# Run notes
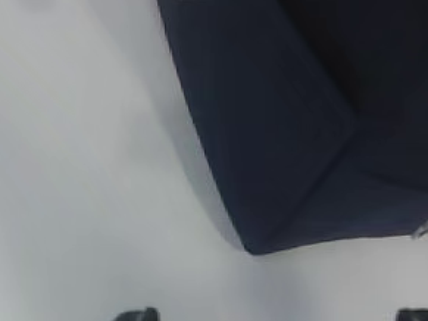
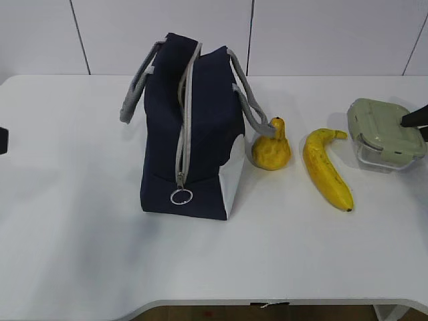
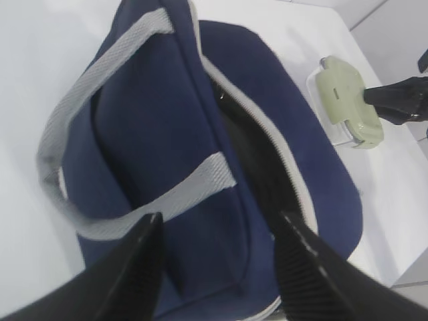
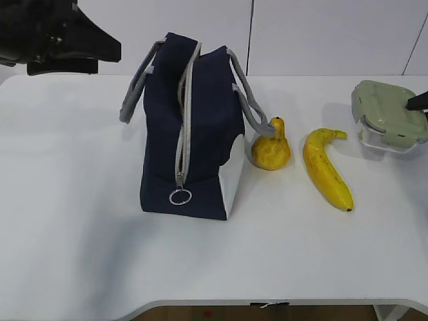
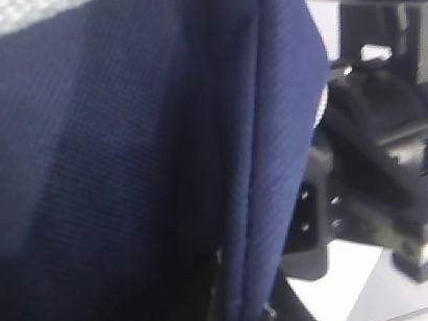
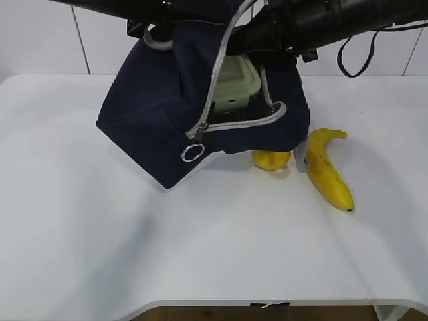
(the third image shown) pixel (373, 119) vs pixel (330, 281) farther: Pixel (373, 119)
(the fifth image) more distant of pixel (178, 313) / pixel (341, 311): Pixel (341, 311)
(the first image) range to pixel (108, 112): 0.403 metres
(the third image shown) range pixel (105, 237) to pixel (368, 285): 0.170 metres
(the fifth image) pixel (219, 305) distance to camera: 0.091 metres
